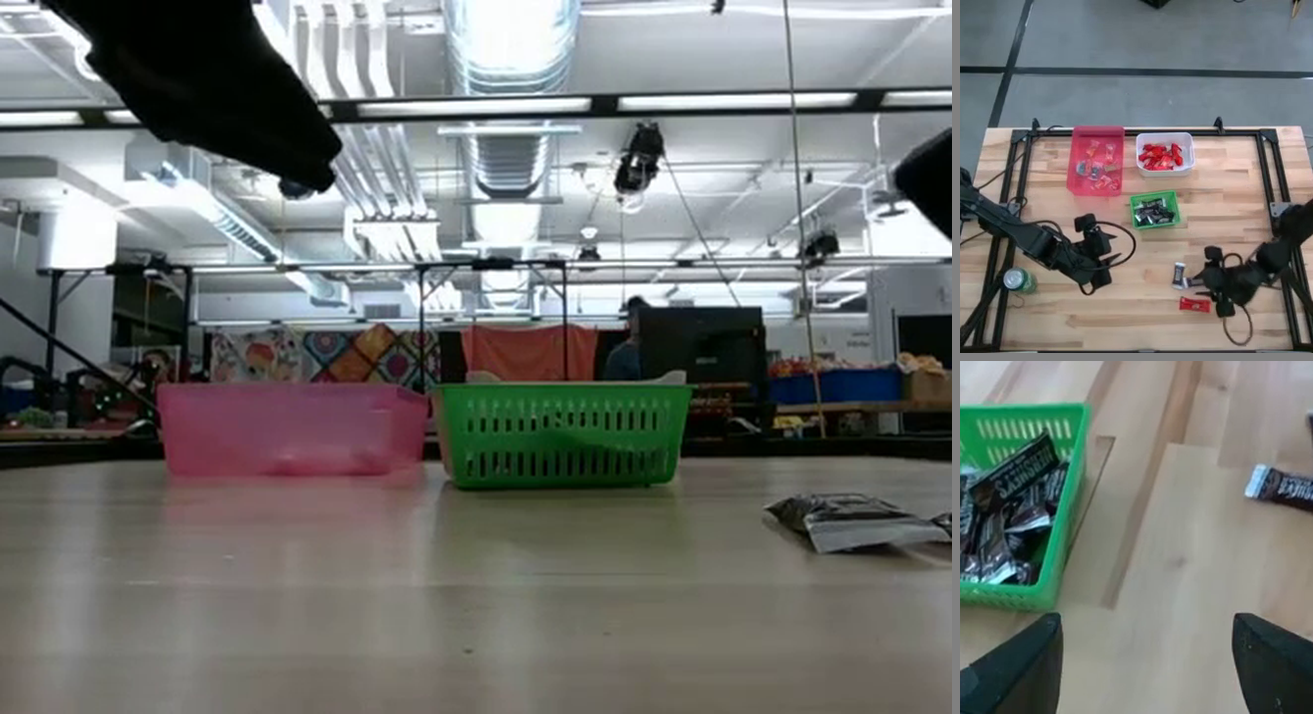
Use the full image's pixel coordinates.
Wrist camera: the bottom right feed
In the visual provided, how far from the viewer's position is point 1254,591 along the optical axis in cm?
27.0

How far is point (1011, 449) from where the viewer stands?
332mm

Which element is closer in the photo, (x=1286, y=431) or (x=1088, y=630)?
(x=1088, y=630)

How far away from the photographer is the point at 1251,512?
0.305 metres

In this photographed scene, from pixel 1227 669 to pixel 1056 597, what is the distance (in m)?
0.116

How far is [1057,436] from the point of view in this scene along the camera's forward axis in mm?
318

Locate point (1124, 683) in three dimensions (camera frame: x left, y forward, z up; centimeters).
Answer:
(0.7, 24.4, -8.7)

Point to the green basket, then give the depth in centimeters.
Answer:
(960, 475), 31.2 centimeters

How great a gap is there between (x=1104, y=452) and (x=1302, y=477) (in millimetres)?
154

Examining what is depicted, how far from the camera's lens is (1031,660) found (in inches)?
3.00

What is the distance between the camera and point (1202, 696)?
0.236 metres

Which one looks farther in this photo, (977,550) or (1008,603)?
(977,550)

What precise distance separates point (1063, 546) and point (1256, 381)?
0.787 ft

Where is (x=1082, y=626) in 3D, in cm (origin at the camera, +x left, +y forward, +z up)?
(3.5, 26.6, -5.8)

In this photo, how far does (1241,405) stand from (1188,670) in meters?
0.235

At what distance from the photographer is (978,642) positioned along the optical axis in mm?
266

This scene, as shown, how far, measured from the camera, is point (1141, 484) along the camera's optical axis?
0.329 meters

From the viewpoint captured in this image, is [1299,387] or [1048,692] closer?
[1048,692]
